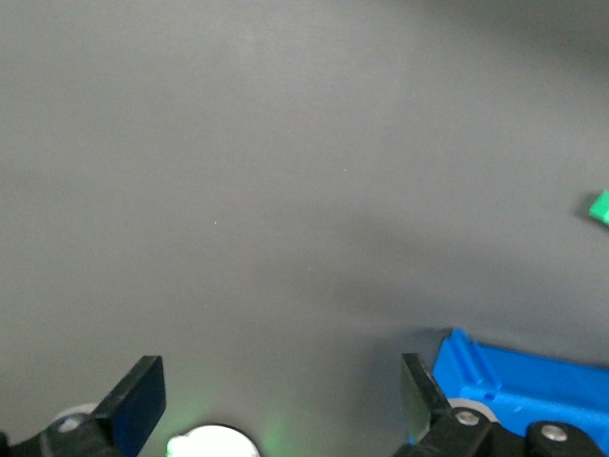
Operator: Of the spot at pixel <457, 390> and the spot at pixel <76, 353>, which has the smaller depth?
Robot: The spot at pixel <457, 390>
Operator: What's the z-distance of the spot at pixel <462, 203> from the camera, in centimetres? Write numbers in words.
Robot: Fifty-eight centimetres
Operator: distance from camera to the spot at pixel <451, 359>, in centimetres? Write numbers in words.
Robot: Fifty-nine centimetres
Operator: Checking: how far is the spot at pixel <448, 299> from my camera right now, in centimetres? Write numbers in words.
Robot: Sixty-two centimetres
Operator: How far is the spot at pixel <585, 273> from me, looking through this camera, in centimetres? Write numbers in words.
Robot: Fifty-nine centimetres
